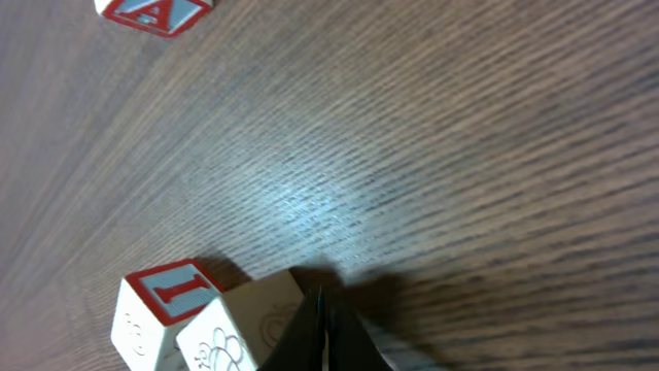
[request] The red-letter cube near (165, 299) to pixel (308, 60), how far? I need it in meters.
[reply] 0.097 meters
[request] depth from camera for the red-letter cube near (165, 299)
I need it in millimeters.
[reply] 118 millimeters
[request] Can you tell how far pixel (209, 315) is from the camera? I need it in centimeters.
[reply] 9.6 centimeters
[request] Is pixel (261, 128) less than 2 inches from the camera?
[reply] no
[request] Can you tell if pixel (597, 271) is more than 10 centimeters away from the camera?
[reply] no
